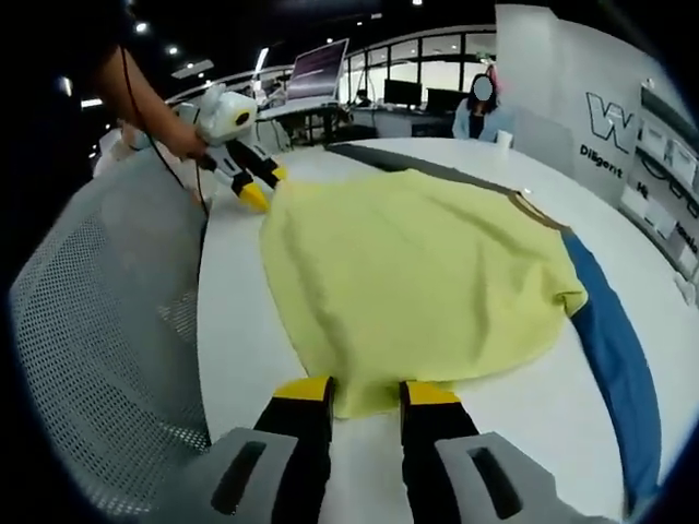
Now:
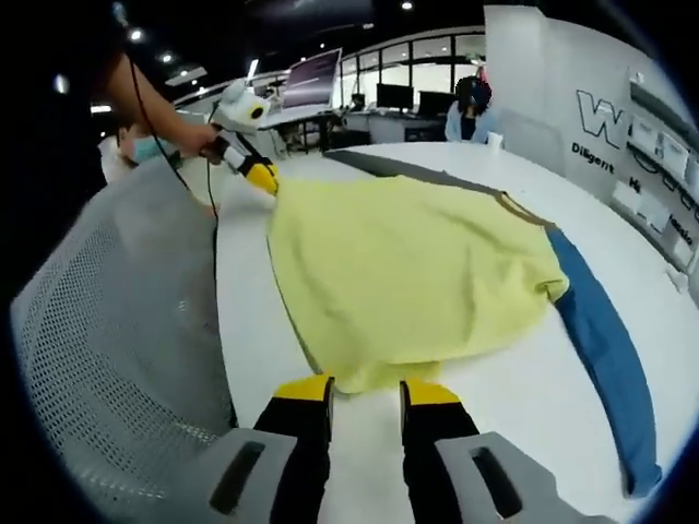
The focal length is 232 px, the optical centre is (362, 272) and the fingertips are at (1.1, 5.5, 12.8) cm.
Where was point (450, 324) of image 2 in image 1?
[458, 339]
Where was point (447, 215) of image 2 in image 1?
[458, 214]
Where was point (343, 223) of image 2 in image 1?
[343, 220]
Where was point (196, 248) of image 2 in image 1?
[187, 243]
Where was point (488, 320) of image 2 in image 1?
[501, 334]
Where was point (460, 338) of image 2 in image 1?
[469, 355]
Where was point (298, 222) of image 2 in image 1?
[295, 220]
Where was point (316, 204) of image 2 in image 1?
[314, 200]
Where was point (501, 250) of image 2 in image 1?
[516, 254]
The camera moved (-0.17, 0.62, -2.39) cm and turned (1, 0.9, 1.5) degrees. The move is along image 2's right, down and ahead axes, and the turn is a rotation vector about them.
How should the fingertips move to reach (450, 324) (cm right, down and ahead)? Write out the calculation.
Match in image 1: (458, 339)
Lens distortion: too large to triangulate
Estimated depth ≈ 16.8 cm
Right of the camera ≈ 6.8 cm
Down from the camera ≈ 4.1 cm
Offset = (right, down, depth) − fingertips = (6.8, 4.1, 16.8) − (1.1, 5.5, 12.8) = (5.7, -1.4, 4.0) cm
If I closed now, would that point be between the fingertips? no
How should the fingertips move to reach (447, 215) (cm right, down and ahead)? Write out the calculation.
Match in image 1: (458, 214)
Lens distortion: small
Corrected for the turn = (458, 214) rotated by (-1, -0.9, -1.5) degrees = (452, 216)
Parallax in x = 452 − 447 = 5 px, too small to triangulate
Estimated depth ≈ 30.2 cm
Right of the camera ≈ 11.8 cm
Down from the camera ≈ -8.0 cm
Offset = (right, down, depth) − fingertips = (11.8, -8.0, 30.2) − (1.1, 5.5, 12.8) = (10.7, -13.5, 17.4) cm
If I closed now, would that point be between the fingertips? no
